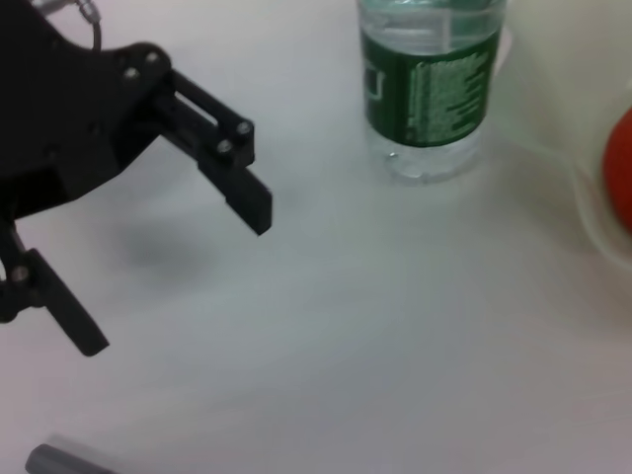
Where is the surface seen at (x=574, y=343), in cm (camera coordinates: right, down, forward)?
(10.2, 4.3, 24.5)

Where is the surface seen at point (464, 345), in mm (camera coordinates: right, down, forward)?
(59, 44, 249)

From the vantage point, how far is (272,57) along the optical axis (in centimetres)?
36.0

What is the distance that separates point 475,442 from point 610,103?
0.19 metres

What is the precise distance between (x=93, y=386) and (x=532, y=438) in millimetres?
178

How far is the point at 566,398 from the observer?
0.23m

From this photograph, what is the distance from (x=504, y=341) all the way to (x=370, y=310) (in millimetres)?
56

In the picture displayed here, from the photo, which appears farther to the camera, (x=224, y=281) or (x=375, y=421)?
(x=224, y=281)

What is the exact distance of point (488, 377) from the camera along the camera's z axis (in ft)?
0.79

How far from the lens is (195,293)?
274 millimetres

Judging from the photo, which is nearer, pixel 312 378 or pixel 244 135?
pixel 244 135

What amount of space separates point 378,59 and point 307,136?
8.6 centimetres

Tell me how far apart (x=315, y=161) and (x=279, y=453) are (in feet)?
0.48

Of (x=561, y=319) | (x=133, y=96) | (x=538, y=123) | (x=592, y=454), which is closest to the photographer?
(x=133, y=96)

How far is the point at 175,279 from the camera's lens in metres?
0.28

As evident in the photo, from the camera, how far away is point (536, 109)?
30.2 cm

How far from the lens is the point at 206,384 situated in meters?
0.25

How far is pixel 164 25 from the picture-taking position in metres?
0.39

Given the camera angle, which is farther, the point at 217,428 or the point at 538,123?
the point at 538,123

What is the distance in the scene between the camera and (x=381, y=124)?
27.4 cm

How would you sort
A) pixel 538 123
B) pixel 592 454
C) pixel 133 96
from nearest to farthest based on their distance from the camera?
pixel 133 96
pixel 592 454
pixel 538 123

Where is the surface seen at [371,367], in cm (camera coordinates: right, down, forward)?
(2.0, 5.3, 24.7)

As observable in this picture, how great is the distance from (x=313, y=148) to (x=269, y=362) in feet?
0.40
